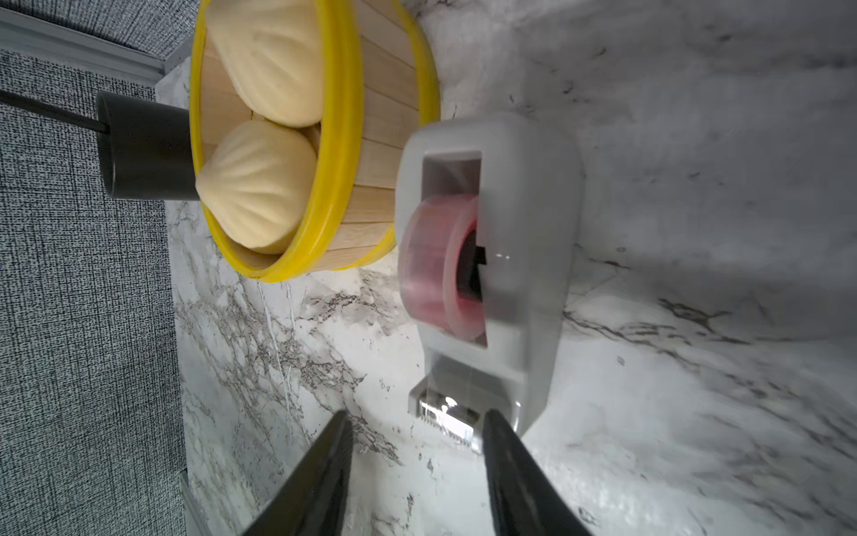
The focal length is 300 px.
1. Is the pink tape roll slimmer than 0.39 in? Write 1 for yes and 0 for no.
0
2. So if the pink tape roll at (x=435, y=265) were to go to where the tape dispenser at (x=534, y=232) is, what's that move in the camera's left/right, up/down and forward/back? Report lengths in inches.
1.2 in right, then 0.4 in up, then 0.0 in forward.
